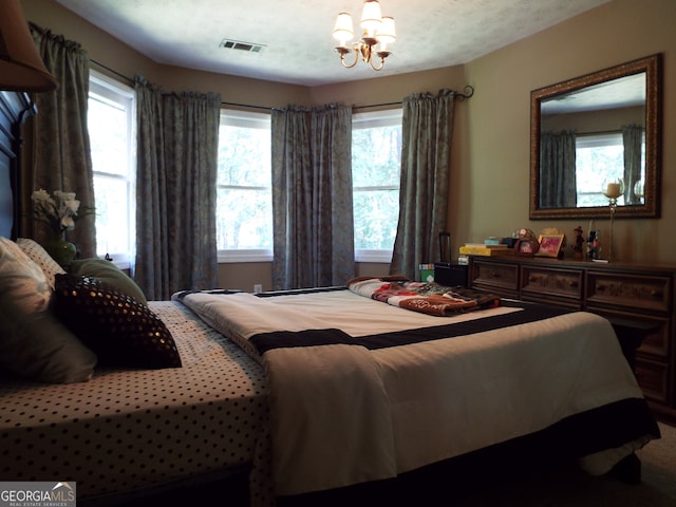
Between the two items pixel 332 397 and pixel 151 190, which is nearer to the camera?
pixel 332 397

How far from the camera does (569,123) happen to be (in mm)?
3217

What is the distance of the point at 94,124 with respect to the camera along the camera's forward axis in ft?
11.8

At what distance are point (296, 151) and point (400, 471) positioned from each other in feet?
12.8

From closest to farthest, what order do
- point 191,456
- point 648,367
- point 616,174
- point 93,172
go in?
point 191,456 → point 648,367 → point 616,174 → point 93,172

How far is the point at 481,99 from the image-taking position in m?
4.01

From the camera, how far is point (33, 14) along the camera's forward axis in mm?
2859

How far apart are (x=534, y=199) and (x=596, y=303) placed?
1.16 m

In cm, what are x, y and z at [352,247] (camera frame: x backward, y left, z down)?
(-463, -16, -7)

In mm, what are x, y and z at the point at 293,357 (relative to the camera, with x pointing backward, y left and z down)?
(-1156, 126, 293)

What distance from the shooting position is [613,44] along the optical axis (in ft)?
9.61

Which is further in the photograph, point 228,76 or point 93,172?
point 228,76

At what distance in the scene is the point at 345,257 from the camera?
4.61 meters

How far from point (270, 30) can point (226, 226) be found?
206 centimetres

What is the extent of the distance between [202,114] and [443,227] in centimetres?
274

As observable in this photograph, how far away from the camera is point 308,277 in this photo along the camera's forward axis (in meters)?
4.67

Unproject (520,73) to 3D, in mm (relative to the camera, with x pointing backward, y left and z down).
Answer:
(-3627, -1607, -1588)

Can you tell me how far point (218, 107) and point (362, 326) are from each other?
3493mm

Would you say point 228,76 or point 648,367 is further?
point 228,76

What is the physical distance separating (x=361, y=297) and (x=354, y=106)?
2895mm

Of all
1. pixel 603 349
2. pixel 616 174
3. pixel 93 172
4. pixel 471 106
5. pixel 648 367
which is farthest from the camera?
pixel 471 106

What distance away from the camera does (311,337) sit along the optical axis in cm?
133

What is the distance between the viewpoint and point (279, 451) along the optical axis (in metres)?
1.03
